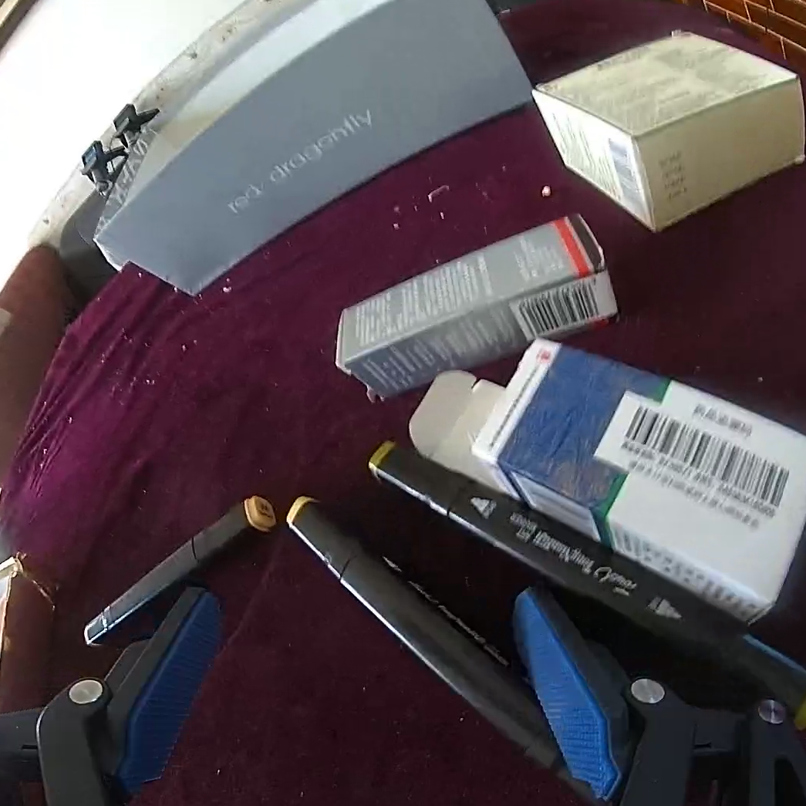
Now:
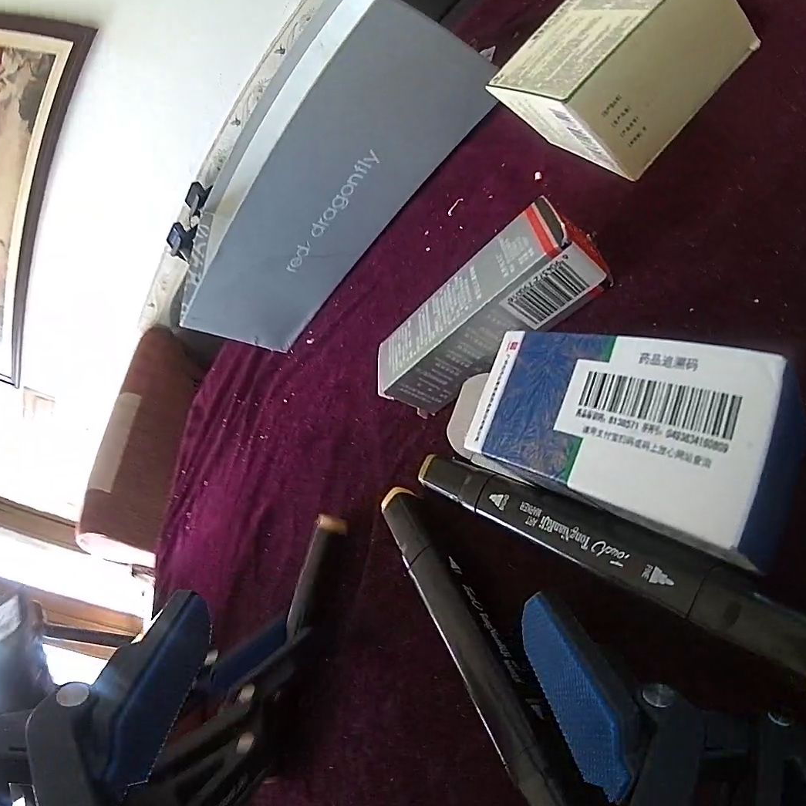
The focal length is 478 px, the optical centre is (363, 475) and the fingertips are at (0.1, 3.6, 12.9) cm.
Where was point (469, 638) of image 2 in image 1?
[429, 631]
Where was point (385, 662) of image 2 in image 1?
[296, 663]
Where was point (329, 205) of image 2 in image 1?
[300, 152]
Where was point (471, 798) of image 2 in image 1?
out of view
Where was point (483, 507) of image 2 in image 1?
[458, 511]
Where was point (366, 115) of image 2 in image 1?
[370, 78]
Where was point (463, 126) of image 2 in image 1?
[471, 116]
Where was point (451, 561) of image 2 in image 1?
[389, 562]
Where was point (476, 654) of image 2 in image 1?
[442, 647]
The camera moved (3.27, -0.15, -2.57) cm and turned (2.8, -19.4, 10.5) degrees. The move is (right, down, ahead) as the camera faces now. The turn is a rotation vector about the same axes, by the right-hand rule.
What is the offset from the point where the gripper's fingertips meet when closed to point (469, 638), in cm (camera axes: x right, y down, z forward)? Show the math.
Same point in image 1: (429, 631)
Lens distortion: small
Corrected for the turn = (429, 631) rotated by (-2.8, 19.4, -10.5) degrees = (647, 646)
Parallax in x = 647 - 469 = 178 px
Pixels from centre = 647 - 363 = 284 px
Depth = (focal length * move right - pixels from centre * move ahead) / parallax = (478 * 3.27 - 284 * (-2.57)) / 178 = (1563.06 - (-729.88)) / 178 = 2292.94 / 178 = 12.9 cm
Right of the camera: about 3.0 cm
Down from the camera: about 4.7 cm
Offset = (right, down, depth) - fingertips = (3.0, 4.7, 12.9) - (0.1, 3.6, 12.9) = (2.9, 1.1, 0.0) cm
Is that point where the fingertips would close? maybe
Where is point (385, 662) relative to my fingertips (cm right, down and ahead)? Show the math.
Same point in image 1: (296, 663)
Lens distortion: small
Corrected for the turn = (296, 663) rotated by (-2.8, 19.4, -10.5) degrees = (499, 690)
Parallax in x = 499 - 385 = 114 px
Pixels from centre = 499 - 363 = 136 px
Depth = (focal length * move right - pixels from centre * move ahead) / parallax = (478 * 3.27 - 136 * (-2.57)) / 114 = (1563.06 - (-349.52)) / 114 = 1912.58 / 114 = 16.8 cm
Right of the camera: about 0.8 cm
Down from the camera: about 7.0 cm
Offset = (right, down, depth) - fingertips = (0.8, 7.0, 16.8) - (0.1, 3.6, 12.9) = (0.7, 3.4, 3.9) cm
Is that point where the fingertips would close? no
